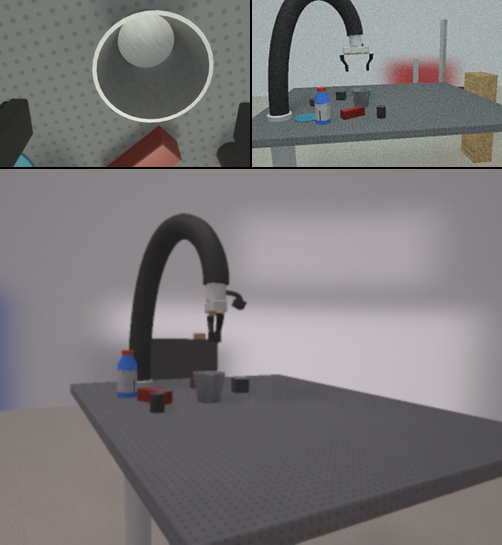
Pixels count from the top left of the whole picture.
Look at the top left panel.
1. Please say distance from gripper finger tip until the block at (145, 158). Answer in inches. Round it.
The block at (145, 158) is located 7 in from the end effector's fingertips.
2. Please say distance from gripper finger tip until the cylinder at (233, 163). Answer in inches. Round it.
The cylinder at (233, 163) is located 9 in from the end effector's fingertips.
